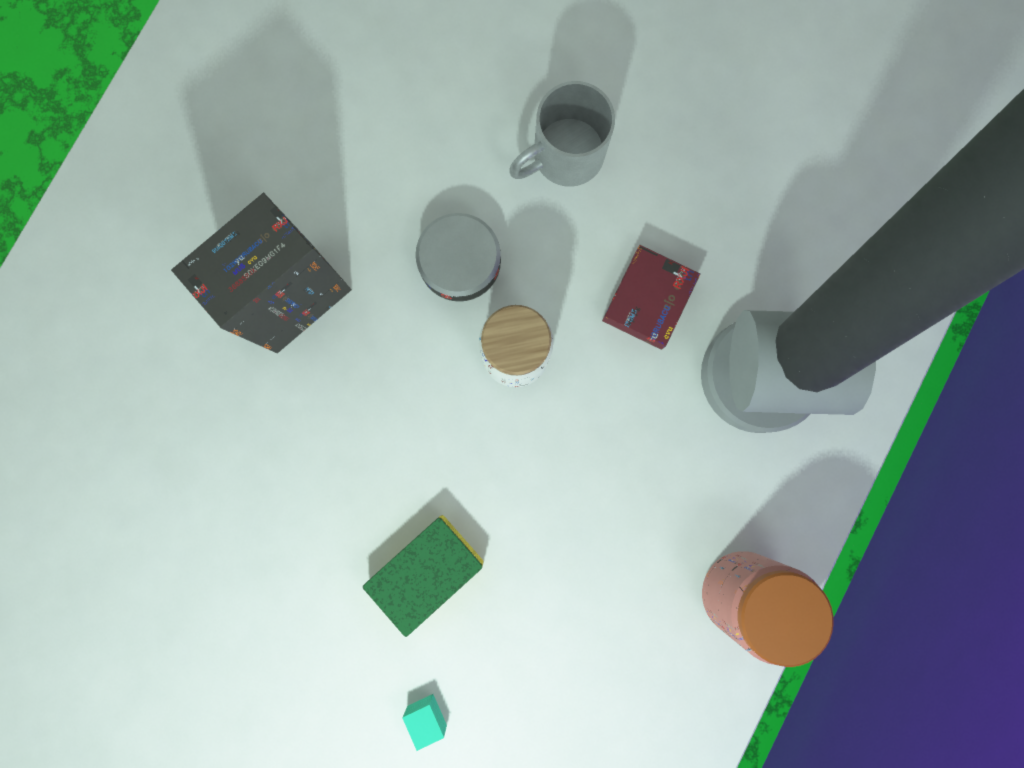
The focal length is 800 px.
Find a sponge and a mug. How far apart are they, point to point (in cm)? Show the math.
Sponge: pixel (423, 575), depth: about 76.5 cm
Mug: pixel (572, 131), depth: about 84.2 cm
Difference in the image plane: about 47.1 cm
Depth difference = 84.2 - 76.5 = 7.7 cm
Straight-line distance = sqrt(difference in the image plane^2 + depth difference^2) = sqrt(47.1^2 + 7.7^2) = 47.7 cm
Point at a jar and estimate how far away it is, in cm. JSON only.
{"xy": [768, 608], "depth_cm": 67.1}
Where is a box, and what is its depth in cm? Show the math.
Pixel: (261, 277)
Opposite edges: (214, 319), (307, 240)
Apparent size = sqrt((307 - 214)^2 + (319 - 240)^2) = 122 px
Physical size: about 10.0 cm
Depth = focal length * physical size / apparent size = 800 * 10.0 / 122 = 65.6 cm
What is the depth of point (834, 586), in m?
1.551
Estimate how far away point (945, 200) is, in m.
0.407
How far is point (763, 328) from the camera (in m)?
0.670
